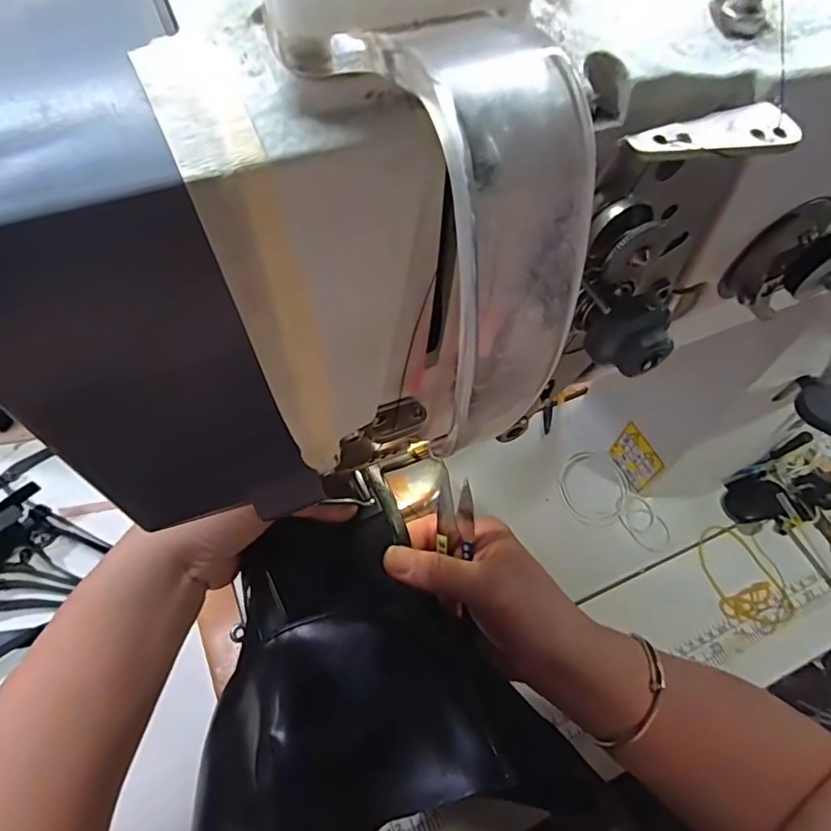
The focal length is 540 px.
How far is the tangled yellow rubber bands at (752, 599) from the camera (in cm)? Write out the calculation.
Opposite edges: (722, 526), (770, 629)
Physical size ≈ 9.9 cm
Size in the image = √((770 - 722)² + (629 - 526)²) = 114 px
Depth = focal length · physical size / size in the image = 540 · 9.9 / 114 = 46.9 cm
